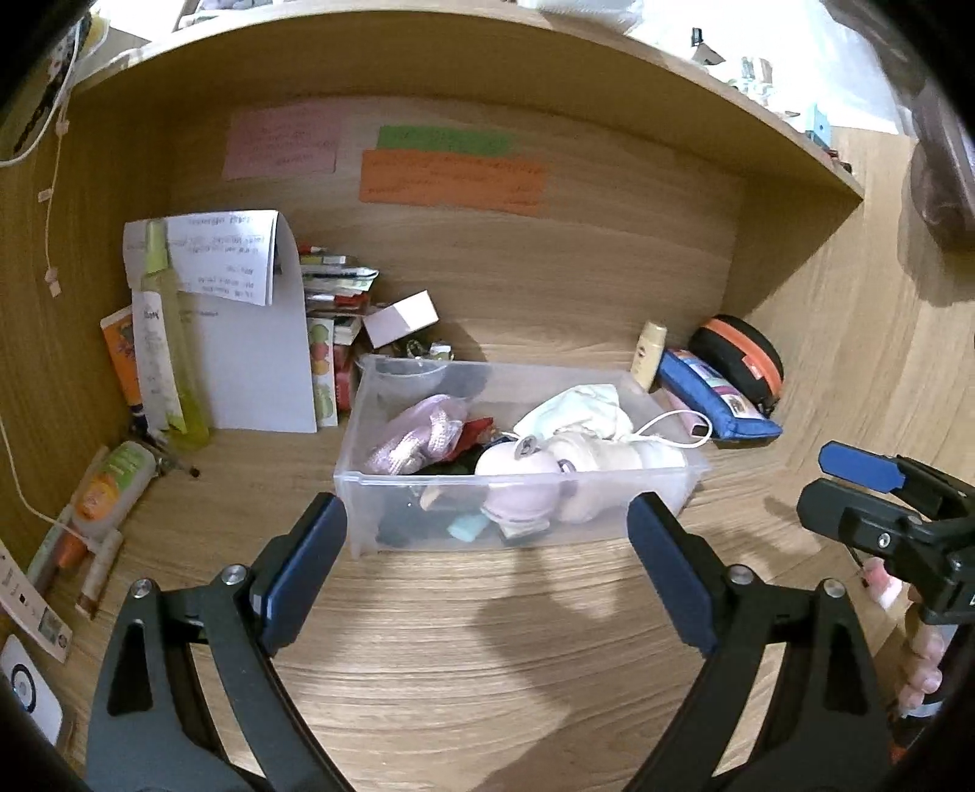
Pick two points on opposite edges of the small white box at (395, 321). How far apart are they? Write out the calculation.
True size ~ 7.3 cm
Opposite edges: (367, 334), (433, 305)
Apparent size = sqrt((433 - 367)**2 + (334 - 305)**2) = 72 px
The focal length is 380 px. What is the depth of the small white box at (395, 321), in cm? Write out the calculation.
Distance = focal length * true size / apparent size = 380 * 7.3 / 72 = 38.5 cm
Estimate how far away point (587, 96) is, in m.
0.275
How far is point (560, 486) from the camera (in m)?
0.219
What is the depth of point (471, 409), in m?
0.370
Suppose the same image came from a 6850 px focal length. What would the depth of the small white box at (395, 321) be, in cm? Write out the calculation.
Distance = focal length * true size / apparent size = 6850 * 7.3 / 72 = 694.5 cm
